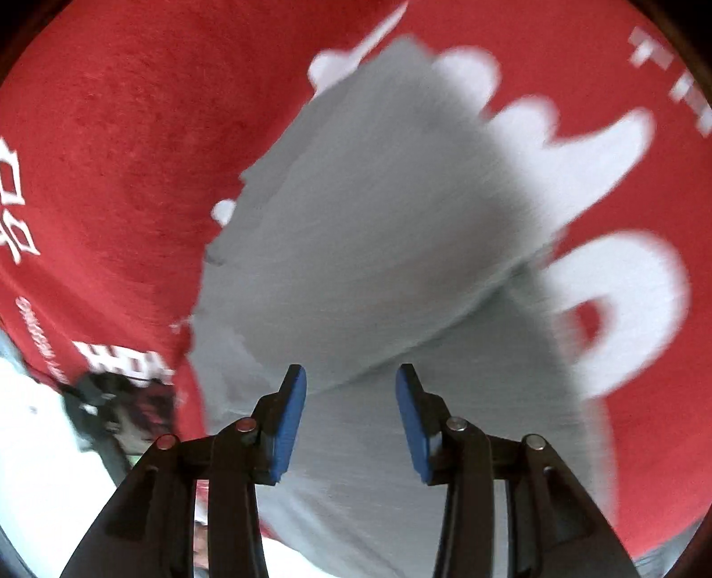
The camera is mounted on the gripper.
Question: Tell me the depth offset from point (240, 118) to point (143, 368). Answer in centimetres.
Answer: 30.2

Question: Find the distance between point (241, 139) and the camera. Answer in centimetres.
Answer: 23.6

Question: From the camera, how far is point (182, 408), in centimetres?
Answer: 52.4

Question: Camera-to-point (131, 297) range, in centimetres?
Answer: 32.9

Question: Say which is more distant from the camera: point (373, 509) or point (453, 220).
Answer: point (373, 509)

